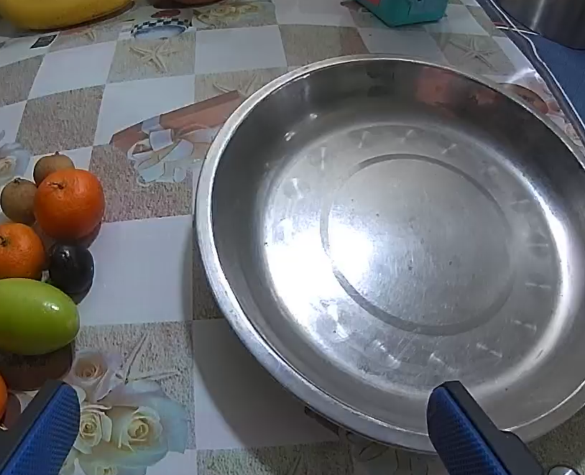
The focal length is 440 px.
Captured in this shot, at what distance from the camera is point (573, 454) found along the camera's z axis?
16.8 cm

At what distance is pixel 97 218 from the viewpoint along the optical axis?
21.4 centimetres

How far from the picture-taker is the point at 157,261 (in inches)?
8.59

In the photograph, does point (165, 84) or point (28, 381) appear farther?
point (165, 84)

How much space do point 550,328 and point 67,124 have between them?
0.324m

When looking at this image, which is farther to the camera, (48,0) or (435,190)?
(48,0)

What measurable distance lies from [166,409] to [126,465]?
0.103ft

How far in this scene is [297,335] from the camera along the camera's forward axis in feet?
0.643

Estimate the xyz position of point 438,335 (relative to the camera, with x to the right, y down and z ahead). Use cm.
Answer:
(7.1, 4.6, 20.3)

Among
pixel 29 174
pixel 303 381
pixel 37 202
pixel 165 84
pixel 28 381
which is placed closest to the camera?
pixel 303 381

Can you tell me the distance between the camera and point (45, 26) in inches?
13.15

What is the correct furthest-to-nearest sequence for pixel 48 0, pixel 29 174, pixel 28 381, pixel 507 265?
pixel 48 0 → pixel 29 174 → pixel 507 265 → pixel 28 381

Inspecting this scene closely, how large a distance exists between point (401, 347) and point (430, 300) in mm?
30

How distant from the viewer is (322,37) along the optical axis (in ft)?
1.073

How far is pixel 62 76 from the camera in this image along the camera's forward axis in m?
0.295

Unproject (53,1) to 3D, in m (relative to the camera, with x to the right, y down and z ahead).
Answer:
(-0.213, -0.223, 0.322)

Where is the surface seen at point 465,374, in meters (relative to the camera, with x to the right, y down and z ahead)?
(0.083, 0.064, 0.191)

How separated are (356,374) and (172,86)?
22.5 cm

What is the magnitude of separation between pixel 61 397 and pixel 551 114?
0.360 metres

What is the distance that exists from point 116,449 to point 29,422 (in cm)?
10.2

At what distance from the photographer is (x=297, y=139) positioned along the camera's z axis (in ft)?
0.841

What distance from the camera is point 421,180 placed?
9.97 inches
